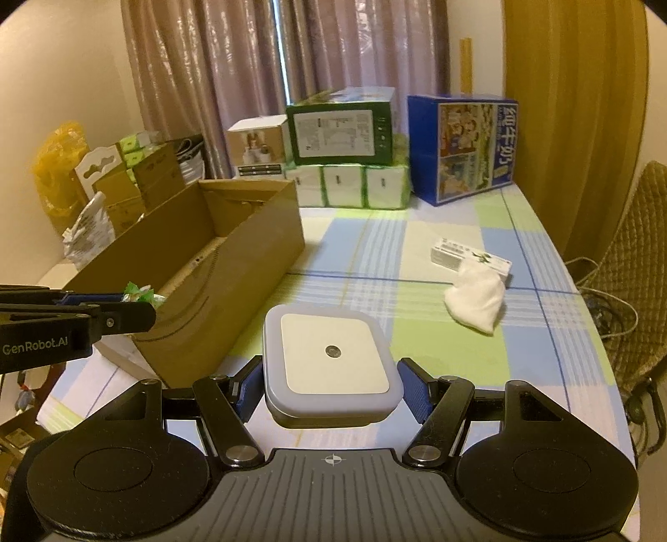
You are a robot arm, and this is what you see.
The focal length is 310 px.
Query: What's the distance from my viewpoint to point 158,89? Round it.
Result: Depth: 146 cm.
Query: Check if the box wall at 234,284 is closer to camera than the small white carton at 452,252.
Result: yes
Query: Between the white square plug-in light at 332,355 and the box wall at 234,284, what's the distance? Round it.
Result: About 28 cm, straight-line.
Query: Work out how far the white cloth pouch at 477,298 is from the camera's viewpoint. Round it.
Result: It's about 37 cm away.
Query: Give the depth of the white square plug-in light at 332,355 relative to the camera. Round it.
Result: Maybe 12 cm.
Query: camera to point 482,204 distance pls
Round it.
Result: Its depth is about 62 cm.
